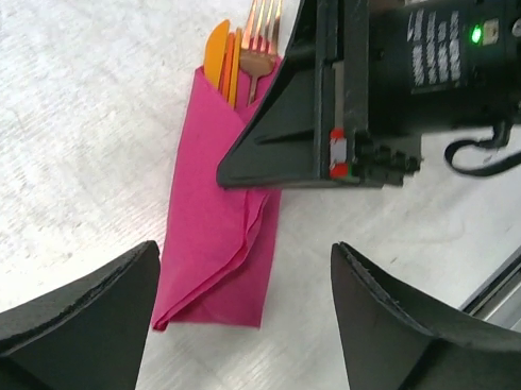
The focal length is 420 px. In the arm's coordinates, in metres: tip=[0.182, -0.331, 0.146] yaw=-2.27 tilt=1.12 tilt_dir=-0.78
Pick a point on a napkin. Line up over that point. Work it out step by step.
Napkin: pixel (221, 232)
Where the gripper would land: (227, 268)
Gap right in the picture ≈ -0.004 m
Gap up in the picture ≈ 0.020 m
Picture right, in the arm's axes = (cos(yaw), sin(yaw)) = (cos(-2.27), sin(-2.27)) = (-0.644, -0.765)
Picture up, in the arm's axes = (-sin(yaw), cos(yaw)) = (0.765, -0.644)
Move = gap right · picture right + gap up · picture up = -0.004 · (-0.644, -0.765) + 0.020 · (0.765, -0.644) = (0.018, -0.010) m
Target = tip + move = (0.182, -0.331) + (0.018, -0.010) = (0.200, -0.341) m
Distance to move = √(0.018² + (-0.010)²) = 0.021 m
Already lined up (within 0.02 m)? 0.021 ≥ 0.02, so no
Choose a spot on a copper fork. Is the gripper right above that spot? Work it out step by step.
Copper fork: pixel (256, 58)
Where the gripper would land: (227, 268)
Gap right in the picture ≈ 0.019 m
Gap up in the picture ≈ 0.153 m
Picture right, in the arm's axes = (cos(yaw), sin(yaw)) = (cos(-2.27), sin(-2.27)) = (-0.644, -0.765)
Picture up, in the arm's axes = (-sin(yaw), cos(yaw)) = (0.765, -0.644)
Move = gap right · picture right + gap up · picture up = 0.019 · (-0.644, -0.765) + 0.153 · (0.765, -0.644) = (0.105, -0.113) m
Target = tip + move = (0.182, -0.331) + (0.105, -0.113) = (0.287, -0.444) m
Distance to move = √(0.105² + (-0.113)²) = 0.154 m
Lined up (within 0.02 m)? 0.154 ≥ 0.02, so no
